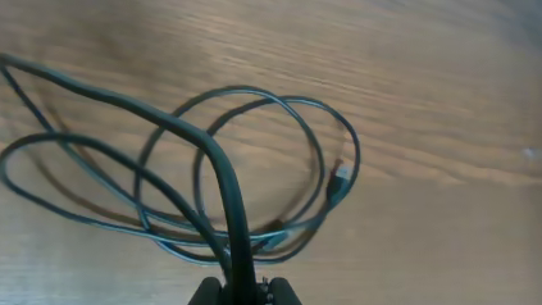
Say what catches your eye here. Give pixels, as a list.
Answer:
- coil (217, 167)

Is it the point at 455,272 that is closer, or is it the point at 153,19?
the point at 153,19

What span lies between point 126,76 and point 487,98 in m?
0.42

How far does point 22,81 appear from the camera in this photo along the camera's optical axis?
0.30 m

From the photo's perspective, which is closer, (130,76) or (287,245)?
(130,76)

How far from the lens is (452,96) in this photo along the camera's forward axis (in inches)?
19.35

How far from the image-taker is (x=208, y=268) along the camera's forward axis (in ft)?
1.09

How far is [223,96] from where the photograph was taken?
36.6 cm

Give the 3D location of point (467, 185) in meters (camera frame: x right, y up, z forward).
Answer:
(0.218, -0.036, 0.476)

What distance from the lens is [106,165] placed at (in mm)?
313

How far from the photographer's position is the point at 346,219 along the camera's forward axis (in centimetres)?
39.9

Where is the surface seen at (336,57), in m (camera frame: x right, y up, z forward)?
(0.066, 0.097, 0.429)

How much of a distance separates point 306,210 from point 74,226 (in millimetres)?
196

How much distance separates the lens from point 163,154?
334 millimetres

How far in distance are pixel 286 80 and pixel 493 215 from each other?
0.953 feet

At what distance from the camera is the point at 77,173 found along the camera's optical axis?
0.30 m

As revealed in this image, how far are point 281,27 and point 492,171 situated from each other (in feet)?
0.98

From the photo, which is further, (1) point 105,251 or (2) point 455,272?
(2) point 455,272
